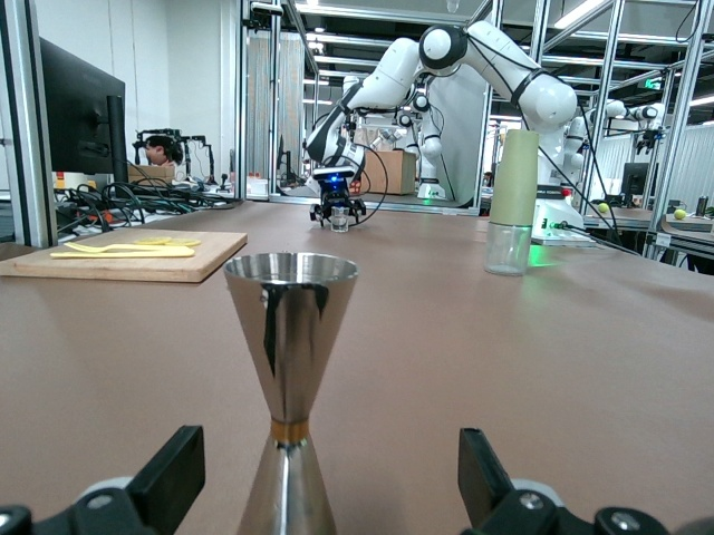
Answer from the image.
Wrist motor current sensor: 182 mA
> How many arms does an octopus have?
Eight
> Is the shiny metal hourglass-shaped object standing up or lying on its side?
Standing up
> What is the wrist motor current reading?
182 mA
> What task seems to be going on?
A robot arm is handling a small clear glass on the table.
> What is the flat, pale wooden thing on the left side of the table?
A wooden board
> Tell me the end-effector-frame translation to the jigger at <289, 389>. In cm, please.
left 1.4 cm / up 2.4 cm / back 1.6 cm
